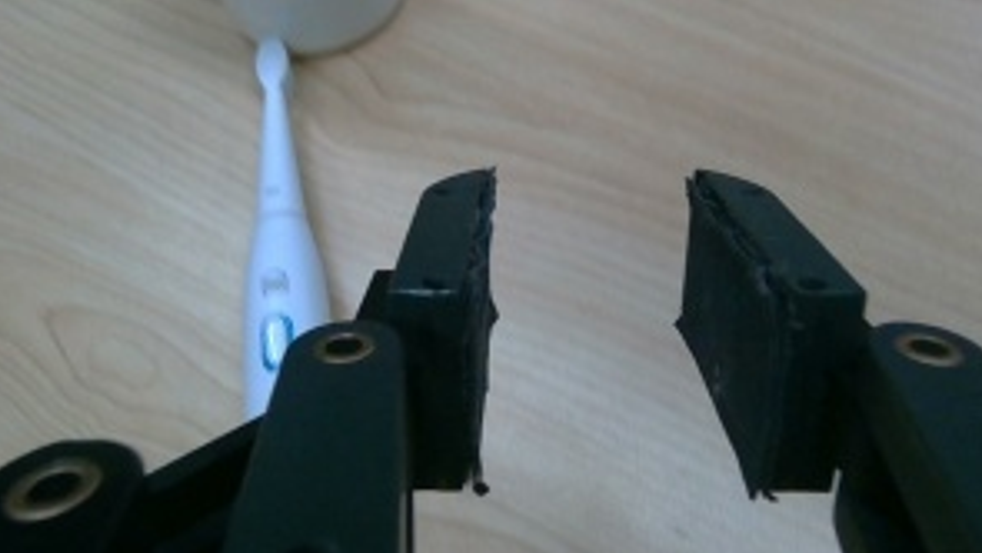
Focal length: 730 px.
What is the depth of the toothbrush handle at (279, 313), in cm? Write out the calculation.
Real size ≈ 2.1 cm
Opposite edges: (247, 313), (327, 313)
Apparent size = 327 - 247 = 80 px
Depth = focal length × real size / apparent size = 730 × 2.1 / 80 = 19.2 cm
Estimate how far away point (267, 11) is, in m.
0.255
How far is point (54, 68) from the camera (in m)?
0.278
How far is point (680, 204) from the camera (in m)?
0.235
